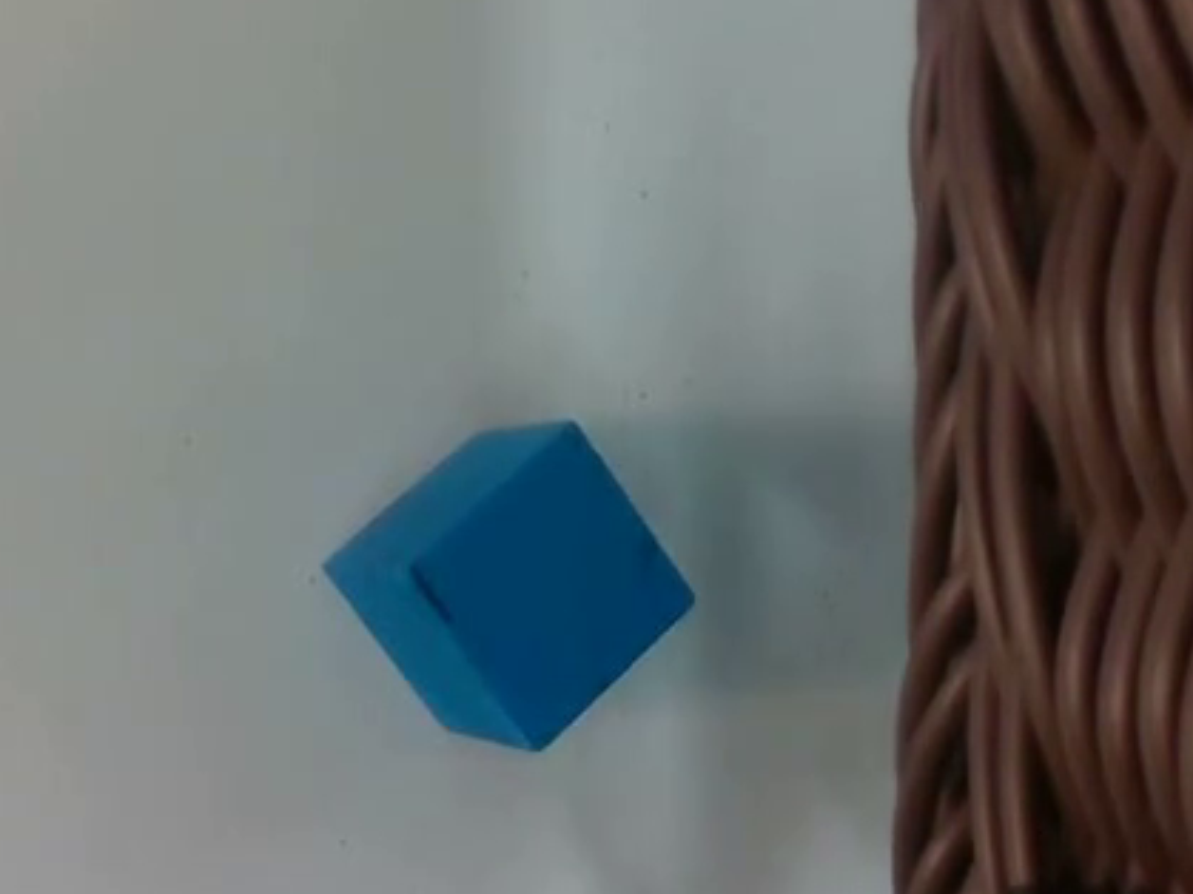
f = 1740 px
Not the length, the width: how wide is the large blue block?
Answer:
About 2.5 inches, judging by the image.
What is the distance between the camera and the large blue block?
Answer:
I'd estimate 13.8 inches.
